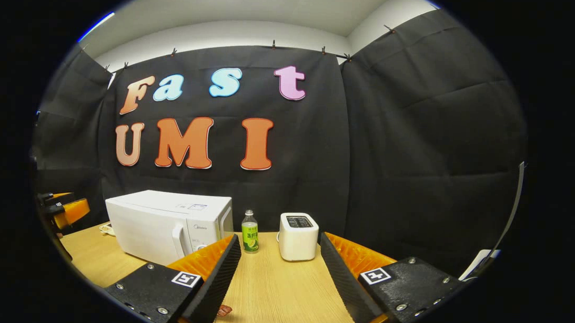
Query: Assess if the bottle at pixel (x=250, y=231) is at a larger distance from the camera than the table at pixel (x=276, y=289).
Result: Yes
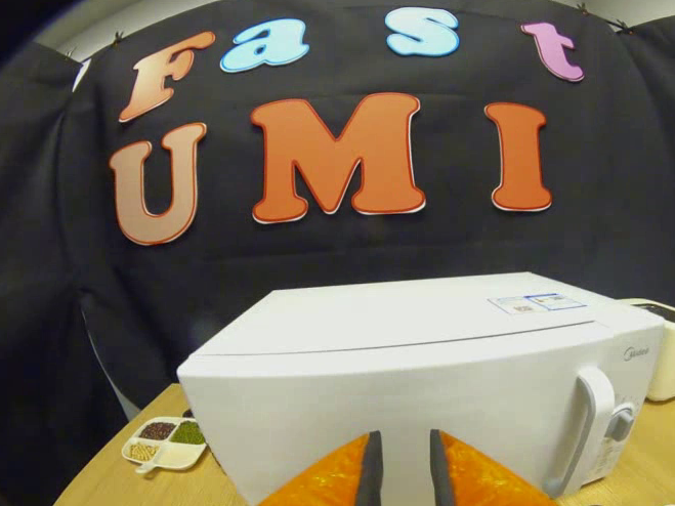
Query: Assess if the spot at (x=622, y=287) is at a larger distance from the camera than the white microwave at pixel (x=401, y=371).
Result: Yes
